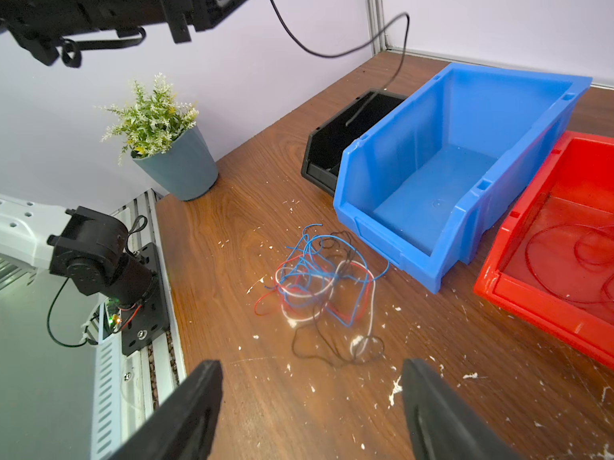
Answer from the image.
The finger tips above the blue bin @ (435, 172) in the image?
no

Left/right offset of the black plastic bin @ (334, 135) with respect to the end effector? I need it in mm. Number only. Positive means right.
57

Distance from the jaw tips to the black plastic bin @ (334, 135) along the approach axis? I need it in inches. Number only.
16.5

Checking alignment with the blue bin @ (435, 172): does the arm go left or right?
right

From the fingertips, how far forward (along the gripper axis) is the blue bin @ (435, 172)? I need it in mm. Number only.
341

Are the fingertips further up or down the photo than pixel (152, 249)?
down

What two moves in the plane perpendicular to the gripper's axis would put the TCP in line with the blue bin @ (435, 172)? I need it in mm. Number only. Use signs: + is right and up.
(205, -32)

